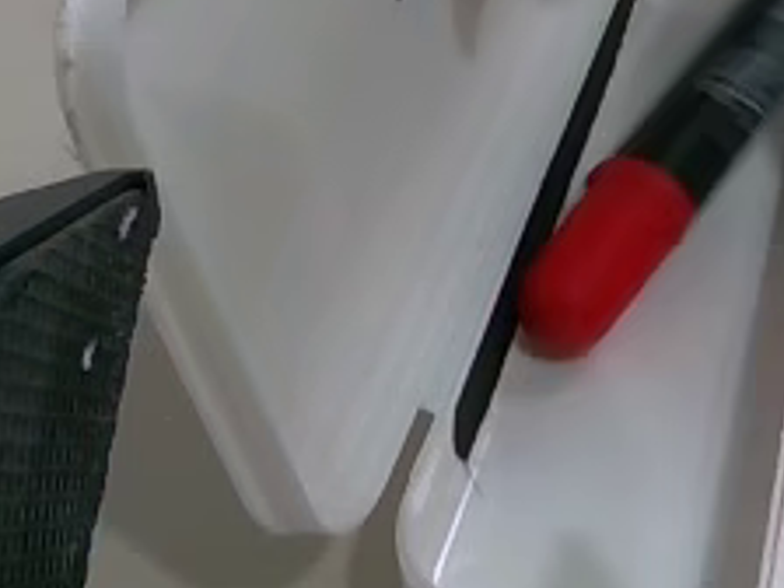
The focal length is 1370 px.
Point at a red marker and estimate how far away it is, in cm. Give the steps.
Pixel: (712, 113)
Endpoints: (672, 82), (749, 143)
Apparent size = sqrt((749 - 672)^2 + (143 - 82)^2) = 98 px
Actual size ≈ 1.6 cm
Depth = focal length * actual size / apparent size = 1370 * 1.6 / 98 = 22.4 cm
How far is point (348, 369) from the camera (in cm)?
16.6
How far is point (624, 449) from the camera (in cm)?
19.1
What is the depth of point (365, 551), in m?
0.18
